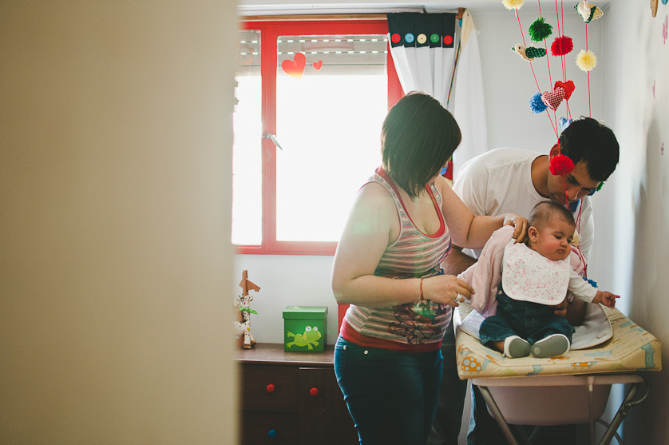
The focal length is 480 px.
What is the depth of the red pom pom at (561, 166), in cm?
150.3
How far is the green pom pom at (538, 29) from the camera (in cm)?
169.2
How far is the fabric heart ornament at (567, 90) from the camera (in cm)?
173.2
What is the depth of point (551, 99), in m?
1.726
